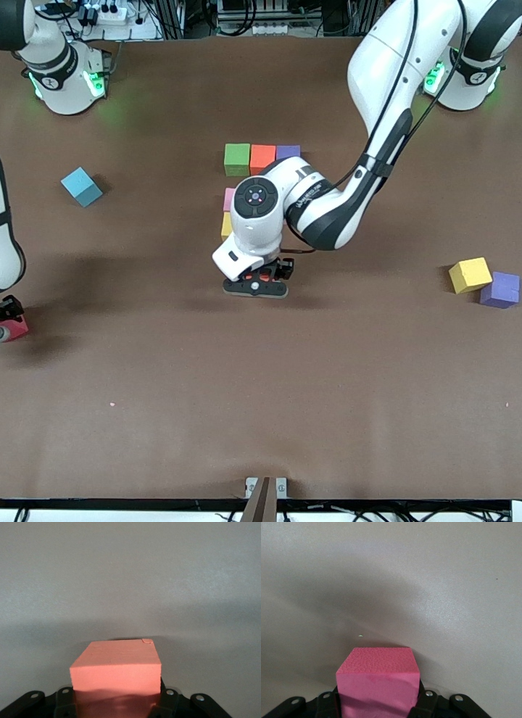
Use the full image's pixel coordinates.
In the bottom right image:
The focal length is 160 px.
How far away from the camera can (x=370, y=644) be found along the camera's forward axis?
16.6 centimetres

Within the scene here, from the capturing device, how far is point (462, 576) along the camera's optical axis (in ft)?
0.507

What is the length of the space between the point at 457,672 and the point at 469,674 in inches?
0.56

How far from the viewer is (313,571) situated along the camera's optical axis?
15.6 cm

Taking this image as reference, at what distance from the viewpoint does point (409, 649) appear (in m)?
0.159

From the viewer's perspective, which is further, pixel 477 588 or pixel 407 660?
pixel 477 588

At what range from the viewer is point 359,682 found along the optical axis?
112 millimetres

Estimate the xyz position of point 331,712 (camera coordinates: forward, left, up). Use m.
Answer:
(0.088, 0.034, -0.052)

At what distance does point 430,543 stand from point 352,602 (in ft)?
0.316

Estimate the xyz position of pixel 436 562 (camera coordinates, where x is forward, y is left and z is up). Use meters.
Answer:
(0.153, -0.043, 0.057)

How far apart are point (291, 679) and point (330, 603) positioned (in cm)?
9.7

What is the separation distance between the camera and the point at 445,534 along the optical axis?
0.149 meters

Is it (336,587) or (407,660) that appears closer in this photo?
(407,660)

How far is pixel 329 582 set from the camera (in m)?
0.158

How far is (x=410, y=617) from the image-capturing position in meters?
0.161

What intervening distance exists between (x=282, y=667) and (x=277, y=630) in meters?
0.041
